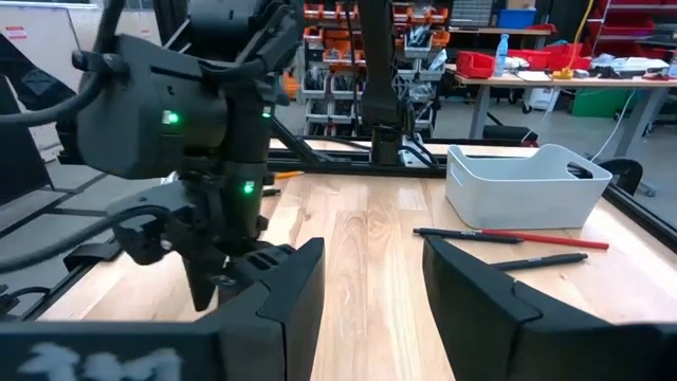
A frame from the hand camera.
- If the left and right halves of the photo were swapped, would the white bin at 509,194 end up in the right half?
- no
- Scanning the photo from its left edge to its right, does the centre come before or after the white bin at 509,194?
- before
